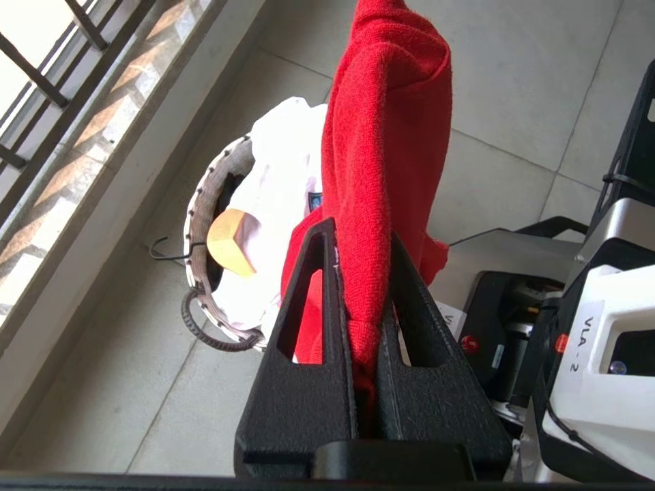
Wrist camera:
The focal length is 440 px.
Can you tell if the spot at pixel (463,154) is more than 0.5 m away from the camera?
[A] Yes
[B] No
[A]
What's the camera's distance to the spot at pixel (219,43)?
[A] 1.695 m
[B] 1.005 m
[B]
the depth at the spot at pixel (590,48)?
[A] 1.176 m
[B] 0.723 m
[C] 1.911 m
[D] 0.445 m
[A]
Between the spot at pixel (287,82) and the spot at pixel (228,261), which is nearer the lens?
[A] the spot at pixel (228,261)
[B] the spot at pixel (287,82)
[A]
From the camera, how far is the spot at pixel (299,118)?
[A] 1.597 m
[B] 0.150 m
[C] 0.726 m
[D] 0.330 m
[C]
